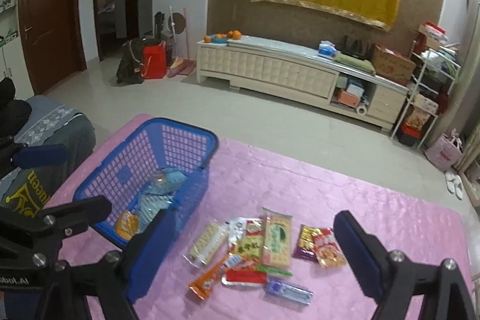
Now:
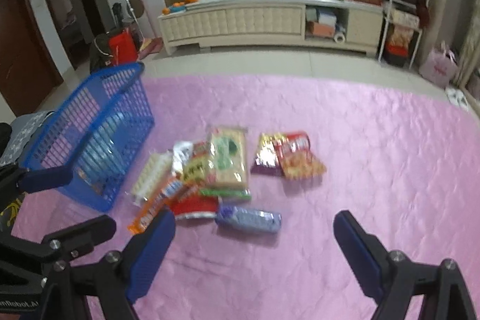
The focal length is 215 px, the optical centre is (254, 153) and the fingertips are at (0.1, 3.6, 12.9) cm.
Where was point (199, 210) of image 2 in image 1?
[252, 281]
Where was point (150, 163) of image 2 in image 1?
[209, 231]
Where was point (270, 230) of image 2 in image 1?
[304, 303]
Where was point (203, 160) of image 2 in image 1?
[258, 240]
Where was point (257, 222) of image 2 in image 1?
[296, 296]
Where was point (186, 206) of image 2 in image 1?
[241, 276]
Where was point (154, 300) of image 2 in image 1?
out of view
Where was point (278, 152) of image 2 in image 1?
[314, 243]
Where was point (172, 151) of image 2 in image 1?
[228, 224]
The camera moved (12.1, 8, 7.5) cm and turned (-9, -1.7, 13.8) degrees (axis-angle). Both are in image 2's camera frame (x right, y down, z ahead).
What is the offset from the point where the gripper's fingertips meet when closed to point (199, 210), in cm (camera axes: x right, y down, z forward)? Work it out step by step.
Same point in image 1: (252, 281)
Lens distortion: too large to triangulate
Depth ≈ 25.9 cm
Right of the camera ≈ -7.0 cm
Down from the camera ≈ 7.3 cm
Offset = (right, down, depth) - fingertips = (-7.0, 7.3, 25.9) - (0.1, 3.6, 12.9) = (-7.1, 3.7, 13.0) cm
If I closed now, would that point be between the fingertips? no
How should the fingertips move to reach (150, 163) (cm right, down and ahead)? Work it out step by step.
Same point in image 1: (209, 231)
Lens distortion: too large to triangulate
Depth ≈ 30.6 cm
Right of the camera ≈ -16.2 cm
Down from the camera ≈ 1.6 cm
Offset = (right, down, depth) - fingertips = (-16.2, 1.6, 30.6) - (0.1, 3.6, 12.9) = (-16.3, -2.0, 17.7) cm
If I closed now, would that point be between the fingertips? no
